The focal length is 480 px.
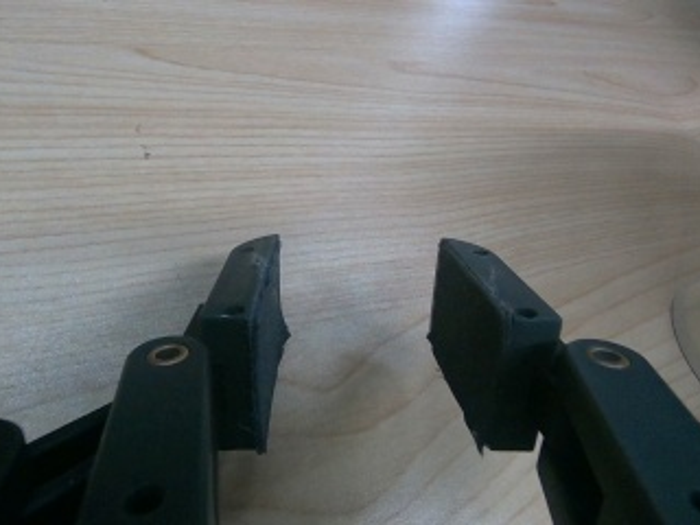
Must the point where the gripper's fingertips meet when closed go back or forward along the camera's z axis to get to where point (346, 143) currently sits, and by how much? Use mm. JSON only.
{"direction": "forward", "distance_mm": 37}

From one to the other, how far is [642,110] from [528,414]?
22.4 cm

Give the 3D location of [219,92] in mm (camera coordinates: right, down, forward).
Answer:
(-40, -52, 142)

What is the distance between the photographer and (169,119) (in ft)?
0.425

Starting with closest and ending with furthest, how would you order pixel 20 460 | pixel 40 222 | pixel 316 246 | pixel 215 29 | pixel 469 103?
pixel 20 460 → pixel 40 222 → pixel 316 246 → pixel 215 29 → pixel 469 103

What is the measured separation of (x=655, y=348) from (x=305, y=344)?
0.115 m

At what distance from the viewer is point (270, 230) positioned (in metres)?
0.124

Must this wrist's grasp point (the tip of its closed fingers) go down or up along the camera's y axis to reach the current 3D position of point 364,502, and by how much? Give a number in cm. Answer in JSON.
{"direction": "down", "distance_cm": 4.2}

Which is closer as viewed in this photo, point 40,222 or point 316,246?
point 40,222

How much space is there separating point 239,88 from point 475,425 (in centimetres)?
11.8

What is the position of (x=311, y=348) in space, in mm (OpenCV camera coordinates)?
(-9, 20, 111)

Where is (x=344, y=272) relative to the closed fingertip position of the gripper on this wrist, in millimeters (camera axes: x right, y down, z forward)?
(-3, -5, 12)

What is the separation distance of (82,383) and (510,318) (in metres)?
0.080

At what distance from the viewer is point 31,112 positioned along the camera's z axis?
0.374ft

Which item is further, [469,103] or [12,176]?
[469,103]

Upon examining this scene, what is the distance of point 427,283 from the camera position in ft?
0.442

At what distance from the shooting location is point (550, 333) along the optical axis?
7.4 cm

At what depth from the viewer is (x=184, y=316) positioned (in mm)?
104

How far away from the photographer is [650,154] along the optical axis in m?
0.222

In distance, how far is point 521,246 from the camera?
0.158 metres

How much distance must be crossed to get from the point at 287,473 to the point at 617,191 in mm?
171

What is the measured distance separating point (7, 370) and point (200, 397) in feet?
0.171

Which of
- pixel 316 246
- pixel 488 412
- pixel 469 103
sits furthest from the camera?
pixel 469 103

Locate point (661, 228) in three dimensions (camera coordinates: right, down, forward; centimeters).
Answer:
(12.1, -1.3, 19.3)

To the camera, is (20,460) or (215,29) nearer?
(20,460)

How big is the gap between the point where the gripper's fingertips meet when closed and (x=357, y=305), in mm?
9

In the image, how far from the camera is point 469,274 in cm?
8.7
